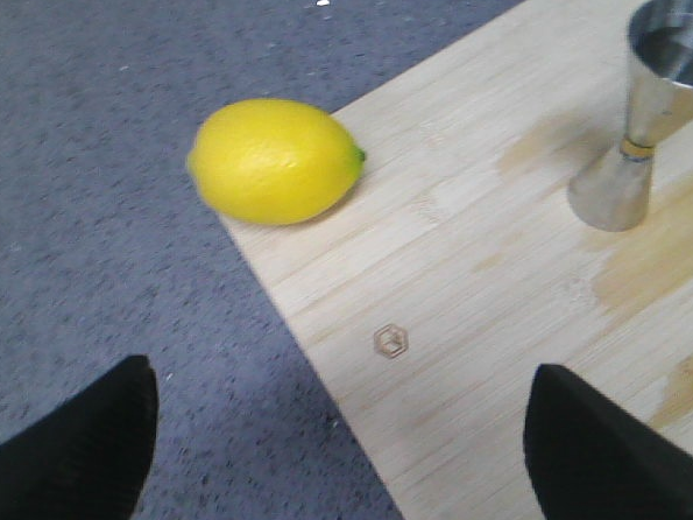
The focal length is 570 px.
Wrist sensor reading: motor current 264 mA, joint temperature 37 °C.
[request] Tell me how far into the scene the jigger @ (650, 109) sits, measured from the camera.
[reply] Approx. 8.8 in
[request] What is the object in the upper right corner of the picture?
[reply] It is a metal jigger with an hourglass shape.
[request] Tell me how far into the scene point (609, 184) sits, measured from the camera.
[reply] Approx. 11.0 in
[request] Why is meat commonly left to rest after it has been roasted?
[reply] Resting allows the meat to retain more of its juices when it is carved.
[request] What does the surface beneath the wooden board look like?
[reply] The board rests on a dark, bluish-grey surface with light speckles.
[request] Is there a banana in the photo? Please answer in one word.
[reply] No
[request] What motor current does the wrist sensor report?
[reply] The wrist sensor reports a motor current of 264 mA.
